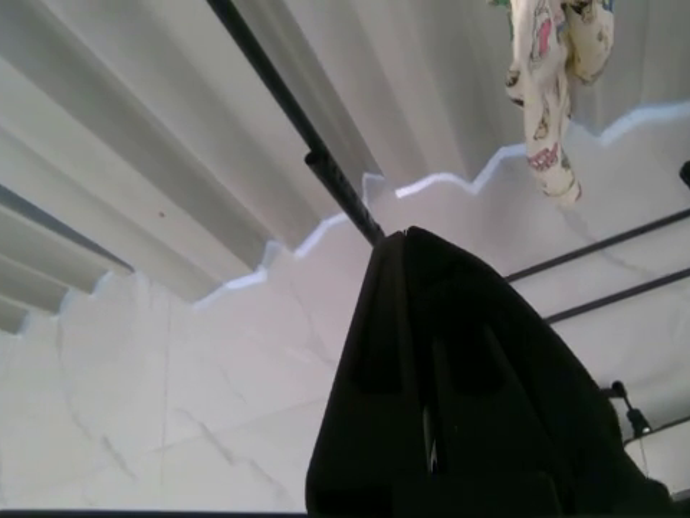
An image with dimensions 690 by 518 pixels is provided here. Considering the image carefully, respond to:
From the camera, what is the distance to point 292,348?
4.495ft

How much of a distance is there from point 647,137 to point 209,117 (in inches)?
45.15

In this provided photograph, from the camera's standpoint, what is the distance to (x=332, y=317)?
4.471 ft

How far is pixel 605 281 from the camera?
1.103 m

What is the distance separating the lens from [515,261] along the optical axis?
4.013 feet

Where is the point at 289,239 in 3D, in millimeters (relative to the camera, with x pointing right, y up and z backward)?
(-179, 61, -1524)

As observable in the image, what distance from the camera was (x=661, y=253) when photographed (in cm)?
107.6

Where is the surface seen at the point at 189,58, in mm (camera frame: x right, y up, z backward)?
(-339, 436, -1025)

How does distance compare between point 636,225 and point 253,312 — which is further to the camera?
point 253,312

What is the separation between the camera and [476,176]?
4.511 ft

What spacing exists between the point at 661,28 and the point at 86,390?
2.003 m

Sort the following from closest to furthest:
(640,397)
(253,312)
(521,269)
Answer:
1. (640,397)
2. (521,269)
3. (253,312)

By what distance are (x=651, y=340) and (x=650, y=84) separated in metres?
0.710

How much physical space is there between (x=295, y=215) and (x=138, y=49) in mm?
652

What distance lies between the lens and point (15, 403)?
5.624 feet

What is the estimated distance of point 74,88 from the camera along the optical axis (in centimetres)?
102.2

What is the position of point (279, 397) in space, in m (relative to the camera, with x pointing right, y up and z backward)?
(-0.183, -0.392, -1.315)

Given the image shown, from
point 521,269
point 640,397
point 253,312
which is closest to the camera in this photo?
point 640,397

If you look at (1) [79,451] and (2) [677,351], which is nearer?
(2) [677,351]

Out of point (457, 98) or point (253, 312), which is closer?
point (457, 98)

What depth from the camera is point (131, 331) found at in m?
1.643

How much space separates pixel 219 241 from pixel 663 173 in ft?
4.134

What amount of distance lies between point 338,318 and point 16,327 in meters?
1.358
